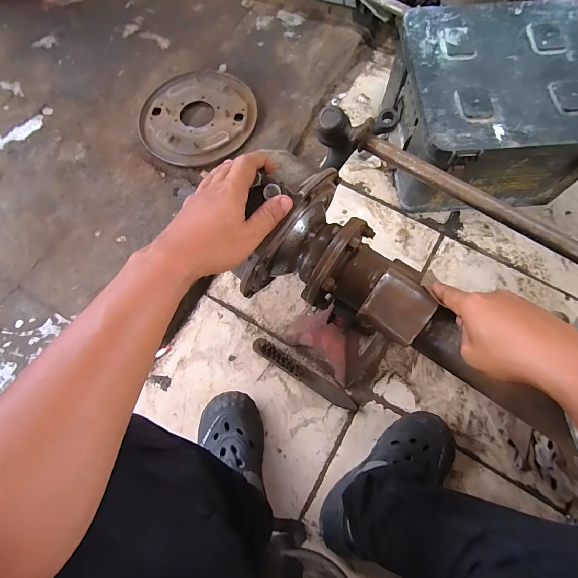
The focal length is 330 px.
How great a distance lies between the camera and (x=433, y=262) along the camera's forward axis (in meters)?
0.723

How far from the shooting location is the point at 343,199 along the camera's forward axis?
0.777 m

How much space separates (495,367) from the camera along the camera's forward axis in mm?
250

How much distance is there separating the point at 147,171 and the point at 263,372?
1.826 feet

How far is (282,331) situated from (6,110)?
2.994 ft

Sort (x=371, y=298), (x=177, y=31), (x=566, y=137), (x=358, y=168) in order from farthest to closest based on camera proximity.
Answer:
(x=177, y=31) > (x=358, y=168) > (x=566, y=137) > (x=371, y=298)

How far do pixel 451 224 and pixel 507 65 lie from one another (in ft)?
1.042

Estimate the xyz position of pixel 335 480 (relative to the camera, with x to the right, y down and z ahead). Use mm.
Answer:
(85, 349, 601)

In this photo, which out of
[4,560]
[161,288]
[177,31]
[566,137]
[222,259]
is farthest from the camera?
[177,31]

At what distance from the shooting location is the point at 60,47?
0.884 metres

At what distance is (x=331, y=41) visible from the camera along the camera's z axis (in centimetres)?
86.0

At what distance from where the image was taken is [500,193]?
69.8 cm

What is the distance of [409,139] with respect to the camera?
0.667m

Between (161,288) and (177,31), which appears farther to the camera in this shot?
(177,31)

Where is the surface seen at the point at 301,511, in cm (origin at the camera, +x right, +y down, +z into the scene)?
(2.3, 39.3, 58.7)

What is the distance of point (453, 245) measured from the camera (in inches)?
28.89

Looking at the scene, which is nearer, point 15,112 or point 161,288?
point 161,288

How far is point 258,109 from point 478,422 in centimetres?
86.9

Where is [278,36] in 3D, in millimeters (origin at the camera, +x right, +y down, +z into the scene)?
(-30, -702, 885)

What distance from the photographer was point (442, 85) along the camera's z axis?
23.08 inches

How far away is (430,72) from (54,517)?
0.783 meters

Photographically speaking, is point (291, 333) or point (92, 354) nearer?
point (92, 354)

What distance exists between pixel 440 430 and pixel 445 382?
10.9 centimetres
